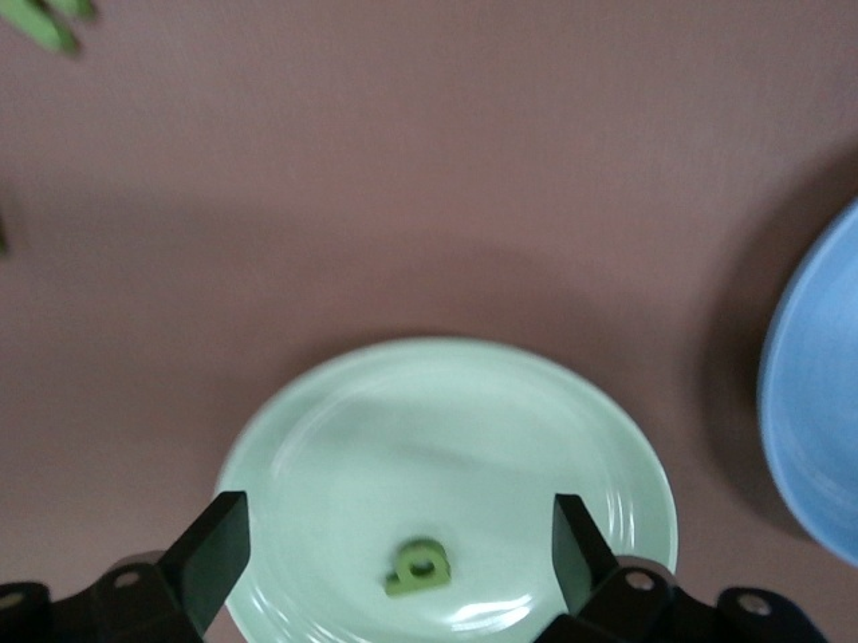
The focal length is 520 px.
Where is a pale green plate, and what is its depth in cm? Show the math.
Position in the image: (448, 441)
Opposite edges: (247, 490), (669, 490)
Span in the image = 669 - 247 = 422 px
True span ≈ 17.6 cm
Distance = focal length · true span / span in the image = 520 · 17.6 / 422 = 21.7 cm
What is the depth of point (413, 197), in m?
0.21
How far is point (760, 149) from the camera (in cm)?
19.8
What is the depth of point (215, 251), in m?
0.21
